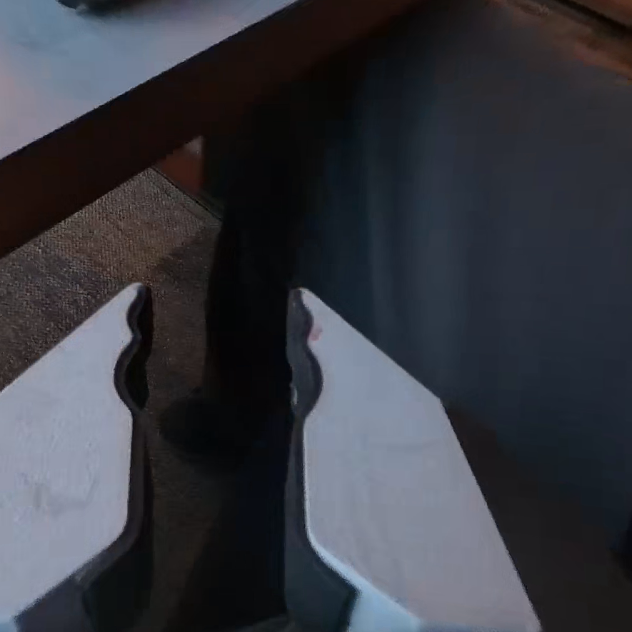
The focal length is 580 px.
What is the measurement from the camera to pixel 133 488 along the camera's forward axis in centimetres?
7.5

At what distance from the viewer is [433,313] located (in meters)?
0.26

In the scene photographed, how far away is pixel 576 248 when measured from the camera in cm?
25.5

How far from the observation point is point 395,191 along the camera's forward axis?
0.920 ft

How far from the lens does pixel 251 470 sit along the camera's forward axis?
24.4cm

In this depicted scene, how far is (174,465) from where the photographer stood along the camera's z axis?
783 millimetres

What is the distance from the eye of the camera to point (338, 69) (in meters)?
0.30

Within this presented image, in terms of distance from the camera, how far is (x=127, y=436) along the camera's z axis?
83 mm

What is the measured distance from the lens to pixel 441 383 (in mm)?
244
